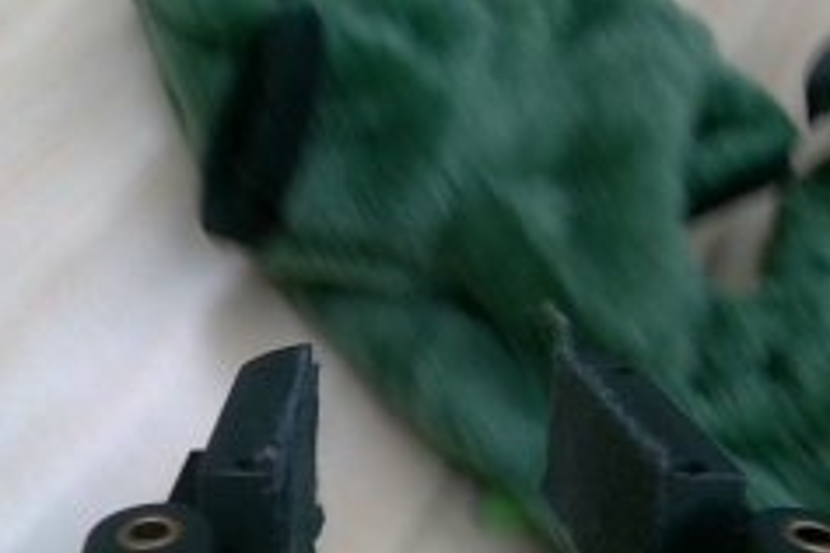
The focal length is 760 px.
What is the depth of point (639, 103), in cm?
16.7
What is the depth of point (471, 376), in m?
0.173
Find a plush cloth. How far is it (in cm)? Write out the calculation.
Location: (474, 117)
Edges: (385, 398), (672, 0)
Size in pixels = sqrt((672 - 385)^2 + (398 - 0)^2) = 491 px
True size ≈ 11.6 cm
Depth = focal length * true size / size in pixels = 760 * 11.6 / 491 = 18.0 cm
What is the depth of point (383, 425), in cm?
18.2
